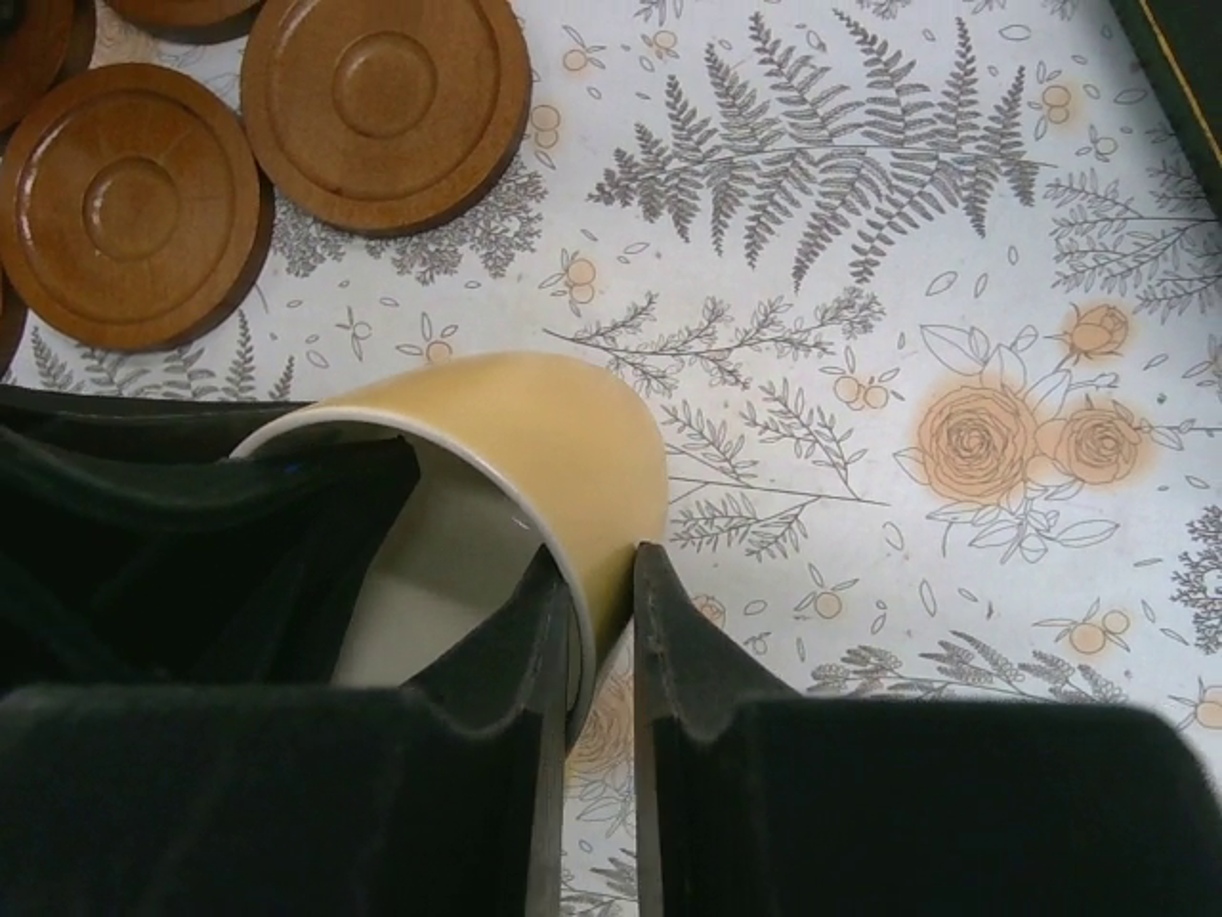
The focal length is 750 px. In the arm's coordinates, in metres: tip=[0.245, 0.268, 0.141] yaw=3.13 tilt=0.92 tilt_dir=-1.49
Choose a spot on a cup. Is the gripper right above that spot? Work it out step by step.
Cup: pixel (533, 430)
Going straight down, the gripper lands at: (604, 563)
Gap right in the image ≈ -0.011 m
Gap up in the image ≈ 0.025 m
Image right, in the arm's axes = (cos(yaw), sin(yaw)) = (cos(3.13), sin(3.13)) = (-1.000, 0.012)
Image up, in the arm's axes = (-sin(yaw), cos(yaw)) = (-0.012, -1.000)
Move = gap right · image right + gap up · image up = -0.011 · (-1.000, 0.012) + 0.025 · (-0.012, -1.000) = (0.011, -0.025) m
Target = tip + move = (0.245, 0.268) + (0.011, -0.025) = (0.256, 0.243) m
Distance to move = √(0.011² + (-0.025)²) = 0.027 m
Lined up (within 0.02 m)? 0.027 ≥ 0.02, so no
